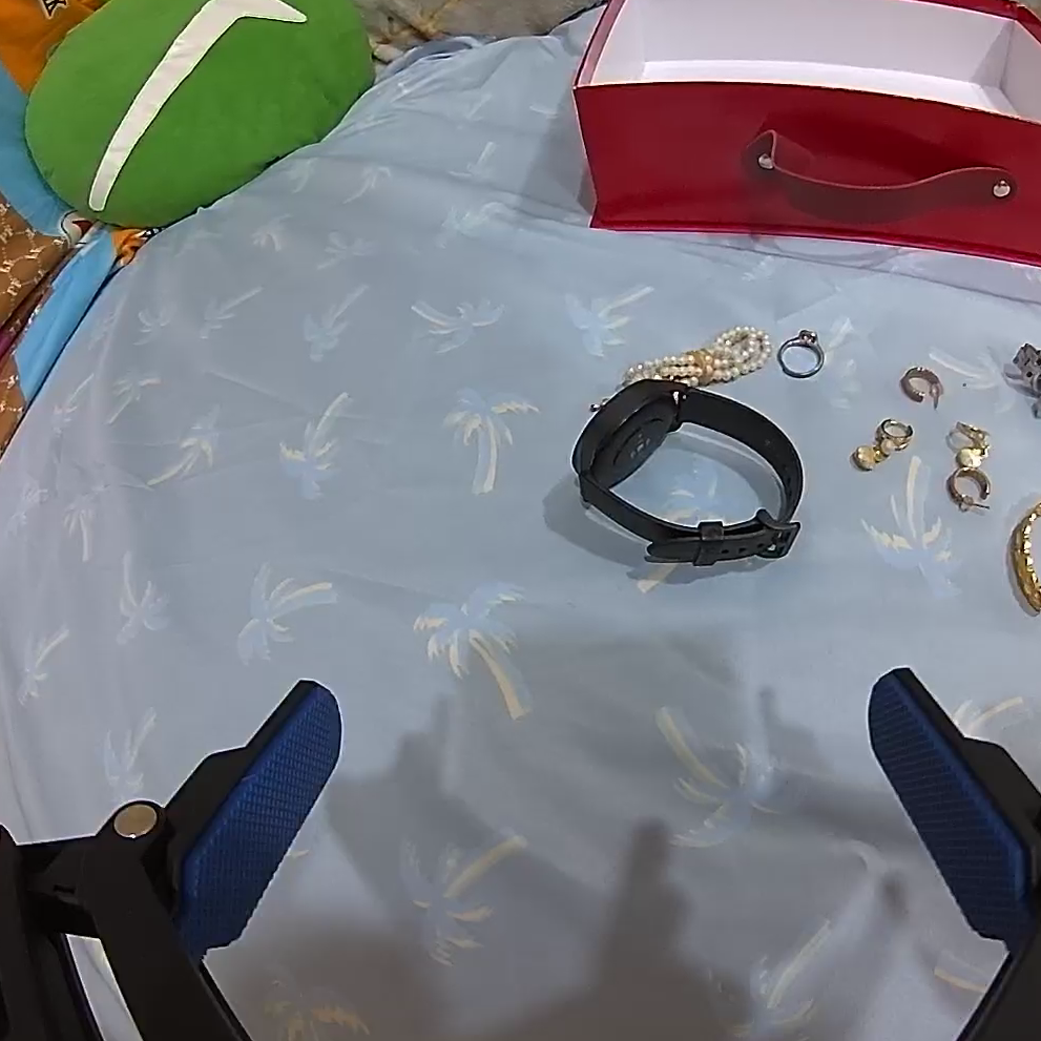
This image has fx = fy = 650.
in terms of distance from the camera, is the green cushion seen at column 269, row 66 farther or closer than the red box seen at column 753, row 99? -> farther
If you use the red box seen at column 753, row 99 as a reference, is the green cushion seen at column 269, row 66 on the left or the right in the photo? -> left
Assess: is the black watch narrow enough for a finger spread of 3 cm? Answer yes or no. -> No
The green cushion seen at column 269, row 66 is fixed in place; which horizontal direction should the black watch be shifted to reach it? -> left
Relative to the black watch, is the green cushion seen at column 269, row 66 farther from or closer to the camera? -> farther
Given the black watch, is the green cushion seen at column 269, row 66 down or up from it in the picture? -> up
